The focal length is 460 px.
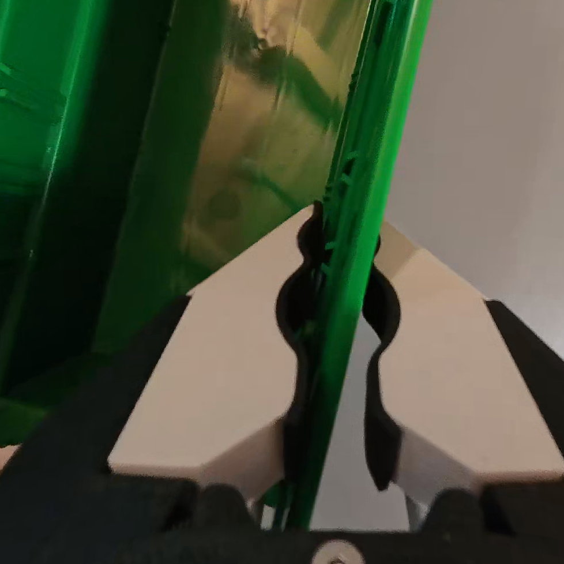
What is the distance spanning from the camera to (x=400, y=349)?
0.268 ft

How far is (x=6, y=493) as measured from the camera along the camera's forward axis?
0.069 m

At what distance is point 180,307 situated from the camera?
0.314 ft

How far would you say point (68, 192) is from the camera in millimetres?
166

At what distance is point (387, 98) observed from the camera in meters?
0.097

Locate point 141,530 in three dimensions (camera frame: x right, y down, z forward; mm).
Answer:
(-16, 30, 62)

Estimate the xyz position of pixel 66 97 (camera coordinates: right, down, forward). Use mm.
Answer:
(-65, -59, 152)

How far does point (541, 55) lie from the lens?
0.208 meters

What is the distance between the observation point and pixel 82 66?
15.3 cm

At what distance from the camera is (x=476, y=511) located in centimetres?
5.8

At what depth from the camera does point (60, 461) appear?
2.80 inches
